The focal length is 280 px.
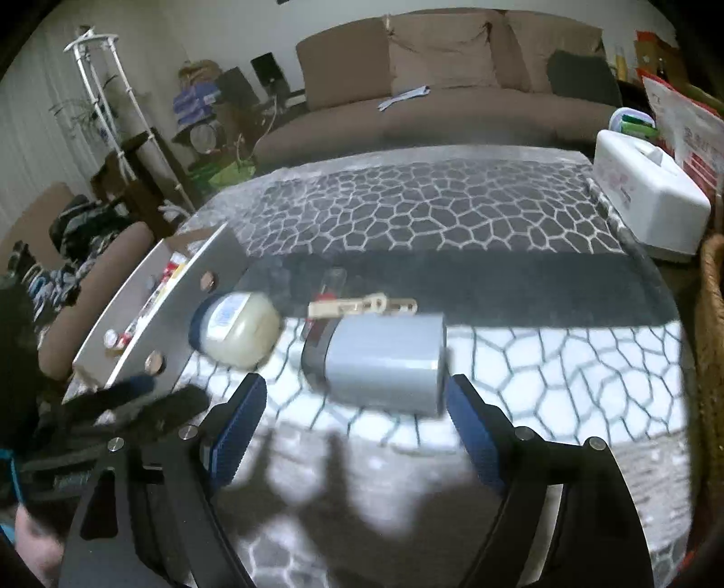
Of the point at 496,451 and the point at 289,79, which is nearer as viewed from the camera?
the point at 496,451

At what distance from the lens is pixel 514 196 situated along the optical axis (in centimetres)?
29.4

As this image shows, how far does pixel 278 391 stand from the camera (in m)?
0.206

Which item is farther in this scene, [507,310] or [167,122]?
[167,122]

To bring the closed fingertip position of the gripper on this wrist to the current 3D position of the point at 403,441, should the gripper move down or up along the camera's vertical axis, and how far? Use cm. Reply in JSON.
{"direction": "down", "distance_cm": 5.1}

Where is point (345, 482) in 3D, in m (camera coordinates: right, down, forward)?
(-0.006, 0.113, 0.147)

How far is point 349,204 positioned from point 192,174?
1.671 meters

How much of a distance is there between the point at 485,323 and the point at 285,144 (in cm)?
113.3

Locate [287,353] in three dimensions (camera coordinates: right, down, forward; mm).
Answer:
(-58, 45, 230)

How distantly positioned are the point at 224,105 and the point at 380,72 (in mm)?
1073

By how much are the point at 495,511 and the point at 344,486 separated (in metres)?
0.093

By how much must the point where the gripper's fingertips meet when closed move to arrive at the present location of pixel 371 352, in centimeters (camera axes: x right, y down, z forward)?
(0.7, -0.8, 1.9)

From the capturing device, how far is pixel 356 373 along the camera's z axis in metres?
0.148

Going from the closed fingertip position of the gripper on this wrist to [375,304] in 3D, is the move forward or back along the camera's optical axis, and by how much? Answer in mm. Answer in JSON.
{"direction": "forward", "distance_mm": 41}

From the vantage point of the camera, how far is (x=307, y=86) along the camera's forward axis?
1.264 meters

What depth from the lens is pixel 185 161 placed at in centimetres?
151.8

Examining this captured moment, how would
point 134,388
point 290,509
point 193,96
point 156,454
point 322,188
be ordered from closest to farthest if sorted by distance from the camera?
1. point 156,454
2. point 290,509
3. point 134,388
4. point 322,188
5. point 193,96

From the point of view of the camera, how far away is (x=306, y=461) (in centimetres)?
16.2

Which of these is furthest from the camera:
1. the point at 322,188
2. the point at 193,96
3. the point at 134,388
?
the point at 193,96

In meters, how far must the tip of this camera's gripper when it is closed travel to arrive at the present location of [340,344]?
0.032

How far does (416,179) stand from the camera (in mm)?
380

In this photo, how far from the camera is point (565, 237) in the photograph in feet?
0.743

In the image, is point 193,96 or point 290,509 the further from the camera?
point 193,96

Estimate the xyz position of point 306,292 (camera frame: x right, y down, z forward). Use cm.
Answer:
(-4.9, -0.8, 27.5)

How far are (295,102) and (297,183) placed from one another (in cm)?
131.8

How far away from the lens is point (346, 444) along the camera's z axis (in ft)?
0.539

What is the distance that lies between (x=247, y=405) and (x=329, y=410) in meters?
0.103
